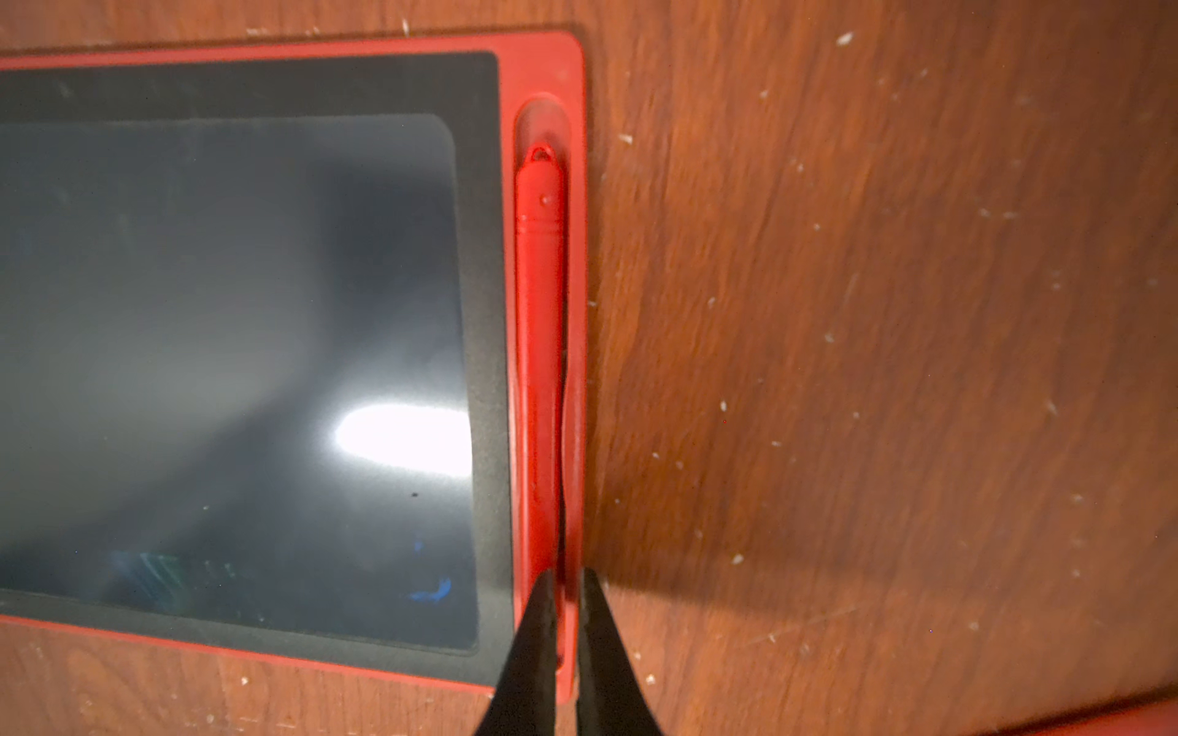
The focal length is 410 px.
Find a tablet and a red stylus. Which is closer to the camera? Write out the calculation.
Tablet: at (264, 448), depth ≈ 9.9 cm
Red stylus: at (542, 175), depth ≈ 7.5 cm
Depths: 7.5 < 9.9
Closer to the camera: red stylus
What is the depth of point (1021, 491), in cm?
8.4
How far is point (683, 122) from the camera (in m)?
0.073
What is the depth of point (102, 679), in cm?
13.1
